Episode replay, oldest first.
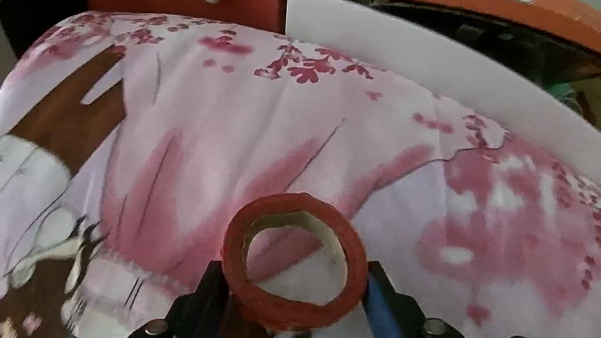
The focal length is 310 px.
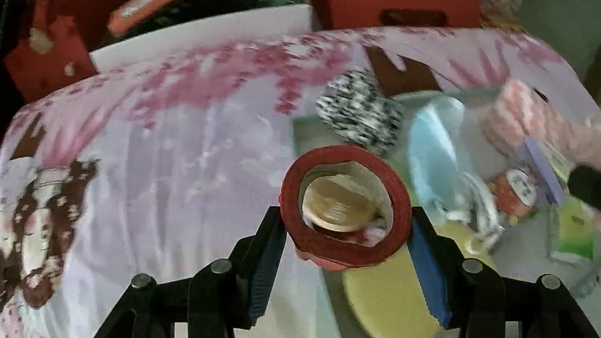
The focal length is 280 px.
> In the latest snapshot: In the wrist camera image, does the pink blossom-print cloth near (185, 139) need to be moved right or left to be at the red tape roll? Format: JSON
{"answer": "right"}
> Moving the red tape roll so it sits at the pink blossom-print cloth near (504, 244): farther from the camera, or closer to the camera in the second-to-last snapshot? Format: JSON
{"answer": "farther"}
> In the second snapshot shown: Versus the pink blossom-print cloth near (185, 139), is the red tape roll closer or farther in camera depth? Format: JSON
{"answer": "closer"}
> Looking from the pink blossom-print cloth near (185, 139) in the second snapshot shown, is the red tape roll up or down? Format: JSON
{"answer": "down"}
